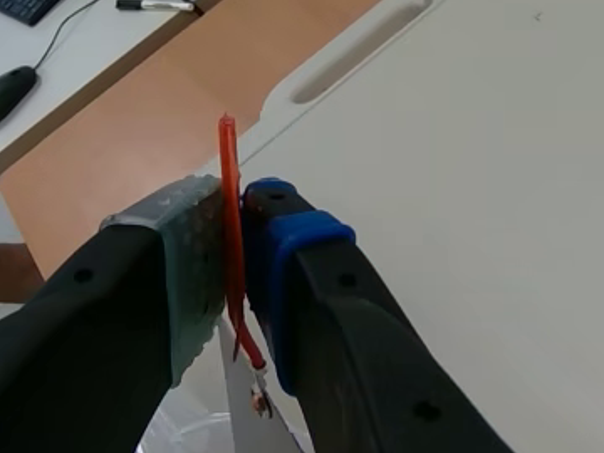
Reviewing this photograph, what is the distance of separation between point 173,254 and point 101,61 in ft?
2.582

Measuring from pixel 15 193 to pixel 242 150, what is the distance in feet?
1.660

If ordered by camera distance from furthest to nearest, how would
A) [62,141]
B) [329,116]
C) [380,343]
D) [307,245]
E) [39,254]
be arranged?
1. [62,141]
2. [39,254]
3. [329,116]
4. [307,245]
5. [380,343]

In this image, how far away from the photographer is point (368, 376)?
7.0 cm

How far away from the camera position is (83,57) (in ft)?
2.770

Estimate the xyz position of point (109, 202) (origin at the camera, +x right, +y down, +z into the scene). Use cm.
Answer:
(-20.5, -2.6, 70.0)

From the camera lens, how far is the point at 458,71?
34.3 cm

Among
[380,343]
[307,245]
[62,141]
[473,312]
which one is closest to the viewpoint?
[380,343]

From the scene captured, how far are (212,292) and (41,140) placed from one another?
2.528 feet

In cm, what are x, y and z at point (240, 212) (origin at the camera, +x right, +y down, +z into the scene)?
(-1.2, -0.3, 12.4)

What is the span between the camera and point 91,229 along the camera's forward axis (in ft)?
2.258

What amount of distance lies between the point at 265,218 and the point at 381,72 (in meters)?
0.264

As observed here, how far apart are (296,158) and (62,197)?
0.469 m

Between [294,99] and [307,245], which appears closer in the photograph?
[307,245]

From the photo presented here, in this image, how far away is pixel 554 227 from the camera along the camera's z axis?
28.6cm

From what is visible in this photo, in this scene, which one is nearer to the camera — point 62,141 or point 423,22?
point 423,22

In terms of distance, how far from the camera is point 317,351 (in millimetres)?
90

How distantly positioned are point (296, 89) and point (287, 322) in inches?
11.44

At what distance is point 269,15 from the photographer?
77.4cm

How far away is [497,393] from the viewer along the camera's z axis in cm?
26.0

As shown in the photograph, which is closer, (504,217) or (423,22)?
(504,217)

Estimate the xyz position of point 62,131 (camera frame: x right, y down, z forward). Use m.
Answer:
(-0.293, -0.116, 0.796)

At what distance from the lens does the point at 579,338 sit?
259mm
